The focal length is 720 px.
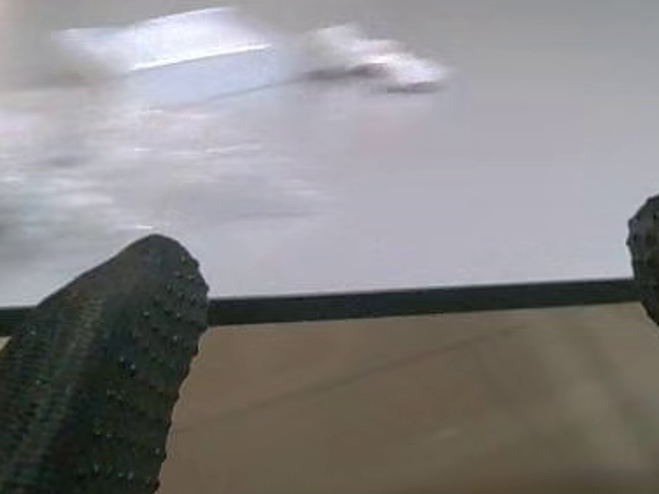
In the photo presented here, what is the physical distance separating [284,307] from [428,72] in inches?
12.11

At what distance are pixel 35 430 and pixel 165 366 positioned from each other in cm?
2.4

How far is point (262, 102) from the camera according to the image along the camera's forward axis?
51.5 centimetres

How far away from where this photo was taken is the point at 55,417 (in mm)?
64

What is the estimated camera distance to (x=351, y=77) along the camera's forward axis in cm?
55.8

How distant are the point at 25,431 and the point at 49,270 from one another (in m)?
0.280

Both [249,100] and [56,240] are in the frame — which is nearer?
[56,240]

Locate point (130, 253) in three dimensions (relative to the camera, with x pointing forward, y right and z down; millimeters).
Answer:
(90, -25, 1)

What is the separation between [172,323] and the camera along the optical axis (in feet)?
0.294

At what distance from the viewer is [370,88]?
54.3 centimetres

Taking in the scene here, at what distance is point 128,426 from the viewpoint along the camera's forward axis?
76mm

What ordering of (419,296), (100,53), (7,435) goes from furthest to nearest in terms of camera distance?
(100,53)
(419,296)
(7,435)

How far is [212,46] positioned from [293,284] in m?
0.269

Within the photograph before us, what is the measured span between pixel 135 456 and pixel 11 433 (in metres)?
0.017

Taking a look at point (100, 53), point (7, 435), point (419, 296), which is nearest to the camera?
point (7, 435)

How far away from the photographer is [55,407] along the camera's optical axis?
6.5 cm

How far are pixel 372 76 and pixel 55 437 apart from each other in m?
0.514

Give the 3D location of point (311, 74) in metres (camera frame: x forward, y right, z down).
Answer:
(0.559, -0.015, -0.136)

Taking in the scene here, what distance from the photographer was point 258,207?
0.380 metres

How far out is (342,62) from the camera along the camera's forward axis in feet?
1.816

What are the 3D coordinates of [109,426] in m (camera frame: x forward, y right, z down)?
(0.071, -0.021, 0.017)

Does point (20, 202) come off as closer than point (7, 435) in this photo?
No

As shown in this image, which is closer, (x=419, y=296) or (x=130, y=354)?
(x=130, y=354)
